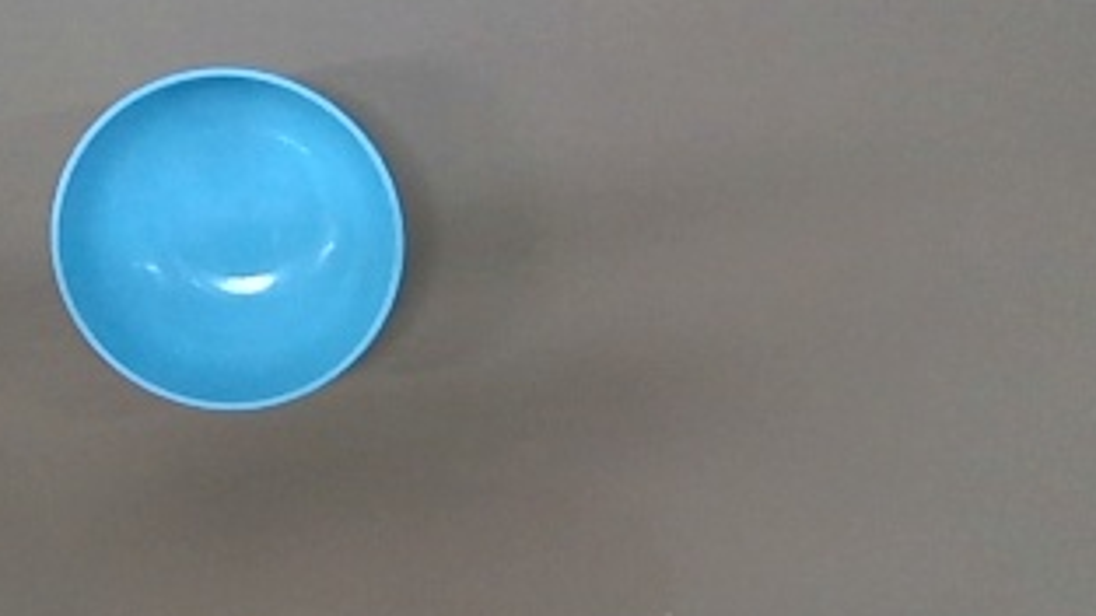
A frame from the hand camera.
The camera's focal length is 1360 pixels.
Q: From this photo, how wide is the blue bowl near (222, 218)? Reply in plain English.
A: To fit around the blue bowl near (222, 218), the fingers should spread 14 cm.
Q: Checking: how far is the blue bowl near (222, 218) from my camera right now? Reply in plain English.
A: From where the picture was taken, the blue bowl near (222, 218) is about 56 cm away.
